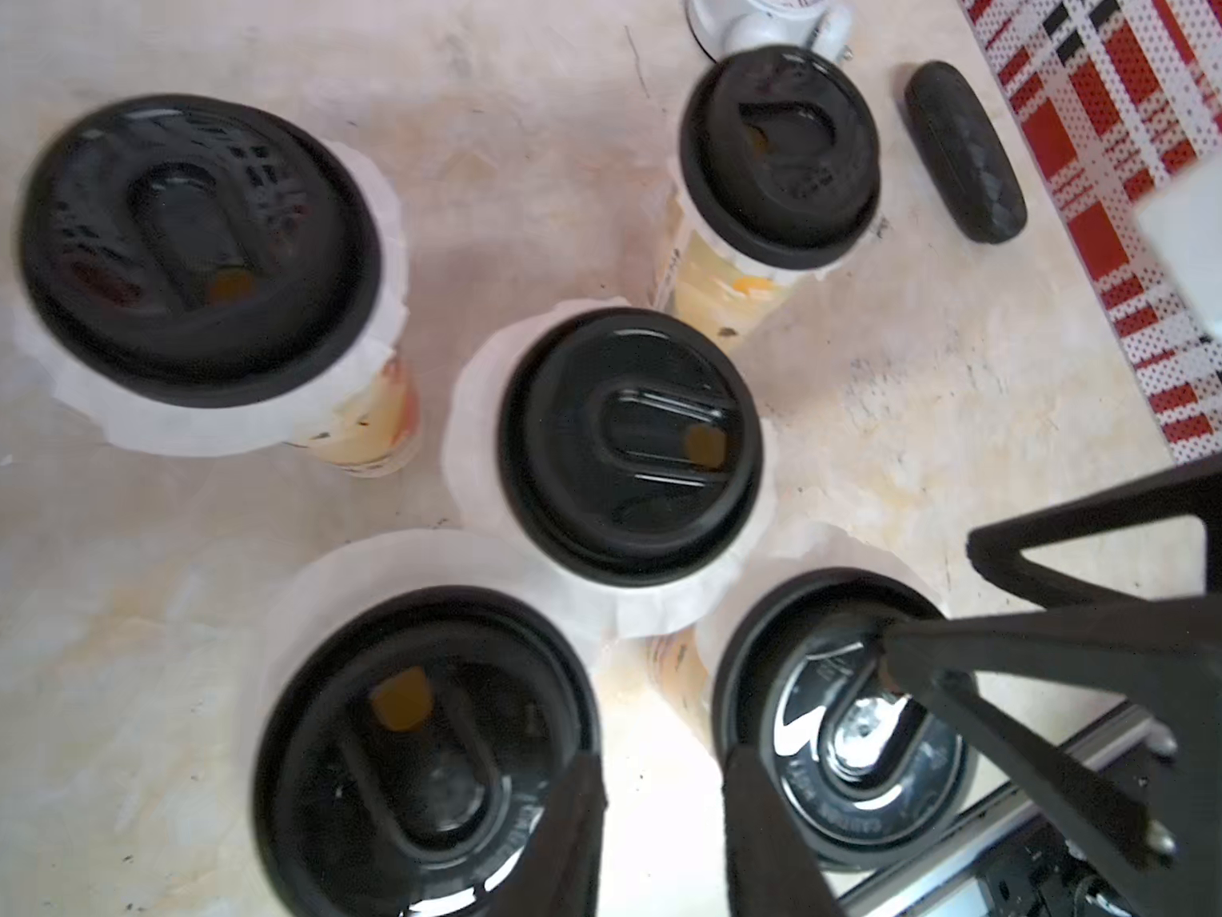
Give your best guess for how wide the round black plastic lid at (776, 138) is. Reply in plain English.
0.080 metres or so.
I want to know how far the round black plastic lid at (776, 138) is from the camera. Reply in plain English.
0.210 metres or so.
